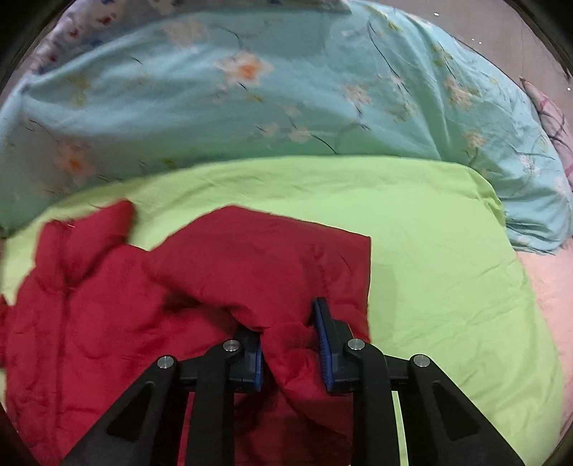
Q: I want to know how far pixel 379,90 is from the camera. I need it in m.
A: 0.263 m
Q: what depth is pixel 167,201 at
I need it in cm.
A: 28.4 cm
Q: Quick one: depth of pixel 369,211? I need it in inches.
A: 10.6 in
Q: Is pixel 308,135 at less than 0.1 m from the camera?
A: nope
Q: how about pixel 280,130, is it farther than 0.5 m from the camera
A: nope
